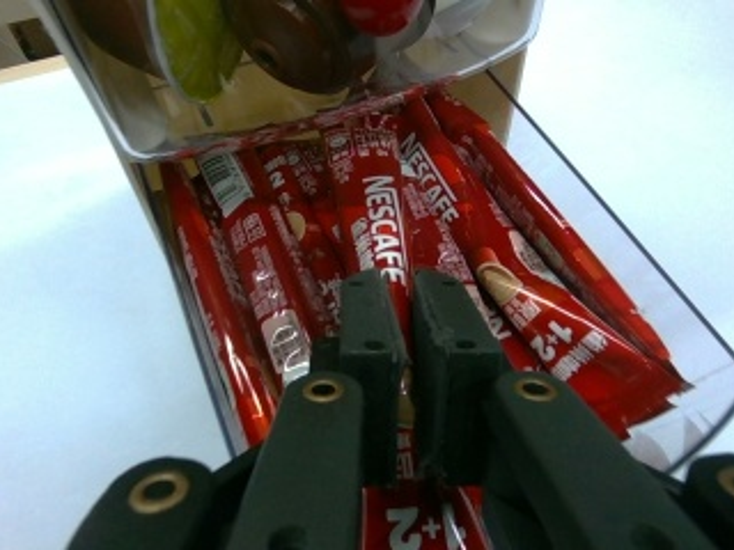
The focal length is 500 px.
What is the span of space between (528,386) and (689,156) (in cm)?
26.0

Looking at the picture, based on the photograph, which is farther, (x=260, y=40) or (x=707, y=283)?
(x=707, y=283)

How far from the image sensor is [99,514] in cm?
5.2

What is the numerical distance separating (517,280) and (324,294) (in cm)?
5.6

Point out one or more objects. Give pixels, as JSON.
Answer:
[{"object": "clear drawer", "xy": [675, 321]}]

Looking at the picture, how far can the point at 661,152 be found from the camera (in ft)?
0.90

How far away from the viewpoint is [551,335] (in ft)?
0.44

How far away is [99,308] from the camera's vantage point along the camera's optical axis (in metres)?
0.22

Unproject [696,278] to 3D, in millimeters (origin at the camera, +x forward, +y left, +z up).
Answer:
(218, -143, -2)

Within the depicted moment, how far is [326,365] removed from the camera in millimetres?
84

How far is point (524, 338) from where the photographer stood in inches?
5.53

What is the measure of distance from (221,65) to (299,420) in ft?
0.33

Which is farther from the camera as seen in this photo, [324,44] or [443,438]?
[324,44]

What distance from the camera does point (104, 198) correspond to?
0.901ft

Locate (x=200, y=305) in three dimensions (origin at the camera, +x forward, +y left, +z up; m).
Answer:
(0.136, 0.046, -0.008)

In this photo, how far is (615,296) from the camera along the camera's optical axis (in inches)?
5.27

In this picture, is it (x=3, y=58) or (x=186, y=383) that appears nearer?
(x=186, y=383)

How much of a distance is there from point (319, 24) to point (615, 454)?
9.8 cm
